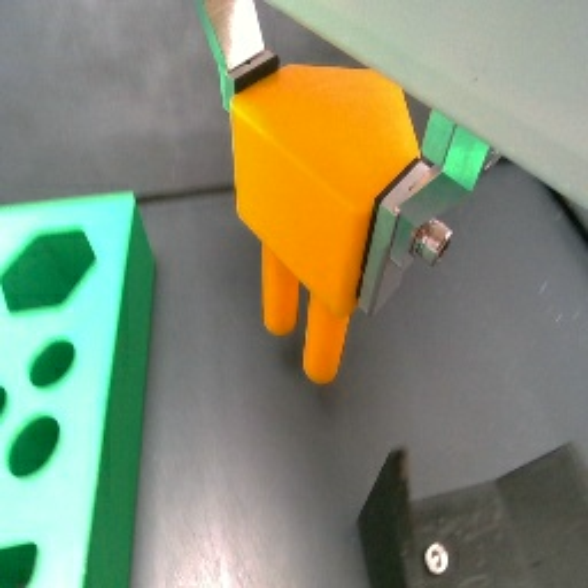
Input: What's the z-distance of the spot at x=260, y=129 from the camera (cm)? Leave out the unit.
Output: 12.7
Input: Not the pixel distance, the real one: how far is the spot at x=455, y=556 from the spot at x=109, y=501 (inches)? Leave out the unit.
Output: 6.5
